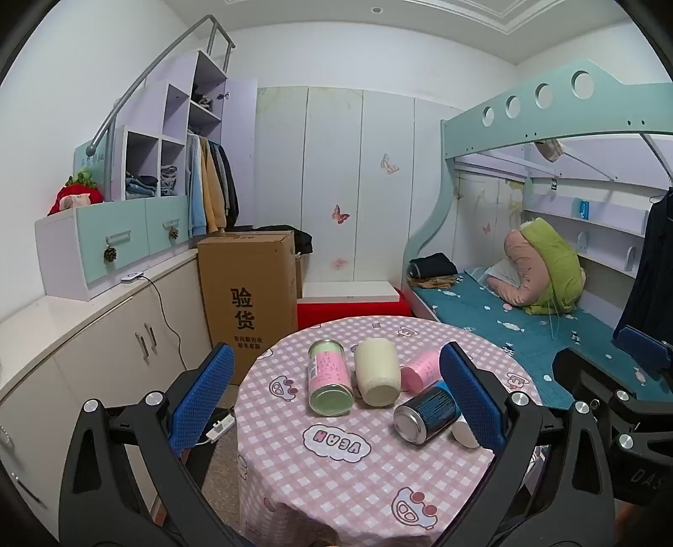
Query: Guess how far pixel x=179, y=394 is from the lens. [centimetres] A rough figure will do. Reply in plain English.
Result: From the lens, pixel x=179, y=394 is about 7 centimetres away.
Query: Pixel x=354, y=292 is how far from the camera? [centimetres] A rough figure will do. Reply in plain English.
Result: From where the picture was taken, pixel x=354, y=292 is about 171 centimetres away.
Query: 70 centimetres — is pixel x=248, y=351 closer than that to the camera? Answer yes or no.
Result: no
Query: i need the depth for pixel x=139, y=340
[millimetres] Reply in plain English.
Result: Pixel x=139, y=340 lies at roughly 651 millimetres from the camera.
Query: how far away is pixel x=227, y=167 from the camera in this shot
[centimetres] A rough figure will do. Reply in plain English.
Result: In this image, the depth of pixel x=227, y=167 is roughly 148 centimetres.
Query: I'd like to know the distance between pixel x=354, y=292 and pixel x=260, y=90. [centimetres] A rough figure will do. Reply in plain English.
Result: Taking depth into account, pixel x=354, y=292 and pixel x=260, y=90 are 162 centimetres apart.
